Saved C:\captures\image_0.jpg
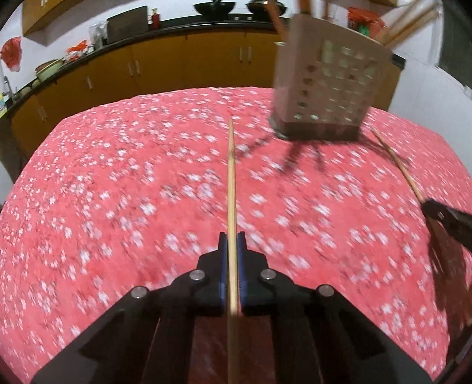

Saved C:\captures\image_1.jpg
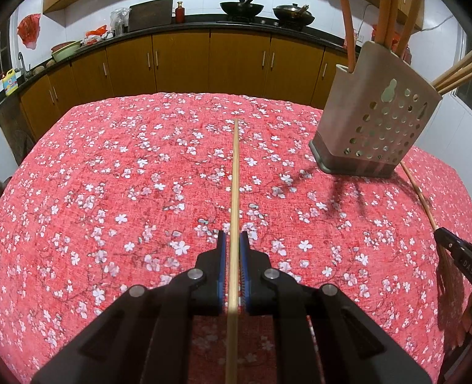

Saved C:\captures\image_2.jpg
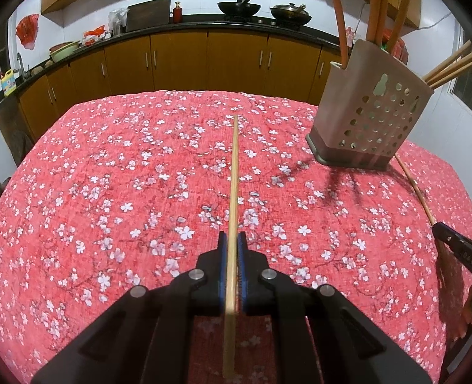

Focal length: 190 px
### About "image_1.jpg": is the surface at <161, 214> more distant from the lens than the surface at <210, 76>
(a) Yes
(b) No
b

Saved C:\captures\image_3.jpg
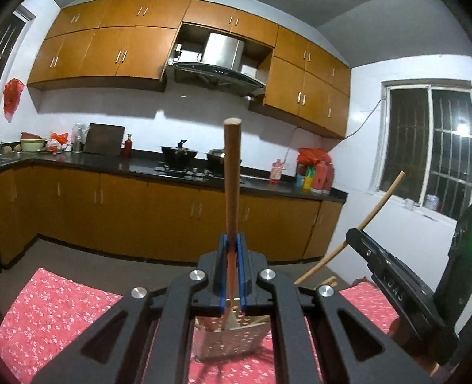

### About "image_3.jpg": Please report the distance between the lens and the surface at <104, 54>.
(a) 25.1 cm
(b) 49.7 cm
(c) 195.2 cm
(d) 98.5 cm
d

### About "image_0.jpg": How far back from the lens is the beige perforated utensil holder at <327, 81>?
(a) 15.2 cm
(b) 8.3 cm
a

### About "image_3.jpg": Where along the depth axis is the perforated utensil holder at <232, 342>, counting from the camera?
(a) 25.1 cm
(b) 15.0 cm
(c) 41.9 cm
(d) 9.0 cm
a

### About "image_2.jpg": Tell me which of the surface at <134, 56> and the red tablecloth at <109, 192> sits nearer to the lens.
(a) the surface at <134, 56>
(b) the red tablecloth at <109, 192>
b

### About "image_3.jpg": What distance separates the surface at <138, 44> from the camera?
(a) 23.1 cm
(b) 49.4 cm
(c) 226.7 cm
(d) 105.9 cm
d

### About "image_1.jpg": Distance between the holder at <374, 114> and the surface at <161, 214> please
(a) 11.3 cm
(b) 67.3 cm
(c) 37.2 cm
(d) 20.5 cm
d

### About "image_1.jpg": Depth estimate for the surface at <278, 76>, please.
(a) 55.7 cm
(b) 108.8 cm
b

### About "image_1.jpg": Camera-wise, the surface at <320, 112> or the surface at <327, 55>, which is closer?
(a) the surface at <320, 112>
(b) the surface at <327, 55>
a

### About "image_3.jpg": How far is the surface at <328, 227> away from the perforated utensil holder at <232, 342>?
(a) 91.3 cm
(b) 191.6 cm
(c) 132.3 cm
b

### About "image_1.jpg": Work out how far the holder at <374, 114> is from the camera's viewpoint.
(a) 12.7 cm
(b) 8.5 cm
a

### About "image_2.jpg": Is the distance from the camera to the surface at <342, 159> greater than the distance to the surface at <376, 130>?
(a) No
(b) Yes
b

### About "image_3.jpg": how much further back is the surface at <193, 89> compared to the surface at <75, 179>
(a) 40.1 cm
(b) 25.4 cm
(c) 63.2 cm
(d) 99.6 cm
c

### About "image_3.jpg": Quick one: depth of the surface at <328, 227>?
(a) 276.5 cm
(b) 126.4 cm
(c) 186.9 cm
c

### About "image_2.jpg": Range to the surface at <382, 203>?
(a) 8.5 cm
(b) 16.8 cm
b

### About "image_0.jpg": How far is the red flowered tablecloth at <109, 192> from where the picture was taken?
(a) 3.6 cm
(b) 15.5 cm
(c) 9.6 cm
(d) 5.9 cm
b

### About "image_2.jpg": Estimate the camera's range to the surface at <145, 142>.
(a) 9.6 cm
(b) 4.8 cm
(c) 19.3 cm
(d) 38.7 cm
c

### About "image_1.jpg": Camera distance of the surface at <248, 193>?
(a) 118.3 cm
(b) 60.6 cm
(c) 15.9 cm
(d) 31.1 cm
c

